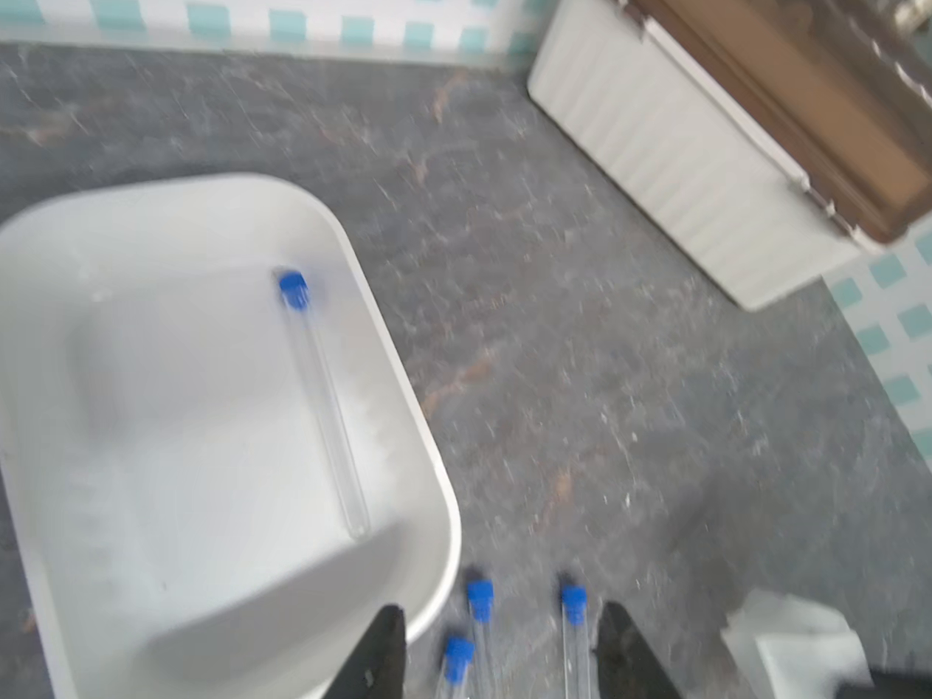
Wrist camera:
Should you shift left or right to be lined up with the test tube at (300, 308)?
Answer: left
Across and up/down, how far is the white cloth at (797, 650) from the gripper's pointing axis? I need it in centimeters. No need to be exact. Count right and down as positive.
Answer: (16, 16)
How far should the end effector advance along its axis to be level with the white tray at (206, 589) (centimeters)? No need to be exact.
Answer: 11
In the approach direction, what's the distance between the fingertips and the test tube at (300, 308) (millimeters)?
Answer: 238
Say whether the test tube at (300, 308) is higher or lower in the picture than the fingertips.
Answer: higher
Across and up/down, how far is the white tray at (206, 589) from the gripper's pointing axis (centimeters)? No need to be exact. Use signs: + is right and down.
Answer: (-15, 13)
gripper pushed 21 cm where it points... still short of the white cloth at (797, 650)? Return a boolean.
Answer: false
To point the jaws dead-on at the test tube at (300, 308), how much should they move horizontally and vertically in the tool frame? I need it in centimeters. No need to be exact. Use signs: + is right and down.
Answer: (-13, 3)
